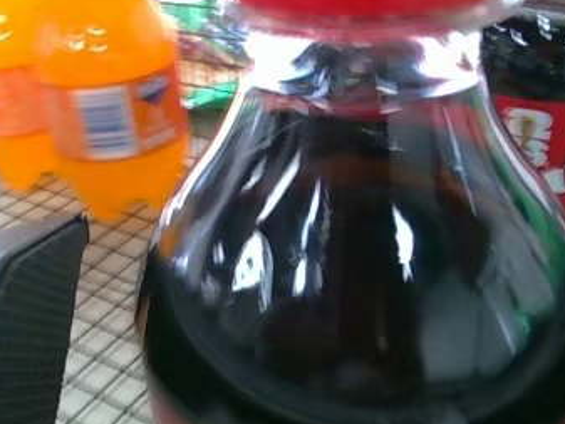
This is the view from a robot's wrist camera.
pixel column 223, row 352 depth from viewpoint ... 0.075 metres
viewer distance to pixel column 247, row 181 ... 0.079 metres
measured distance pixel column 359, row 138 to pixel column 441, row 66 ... 0.012 metres
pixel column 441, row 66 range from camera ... 0.073 metres
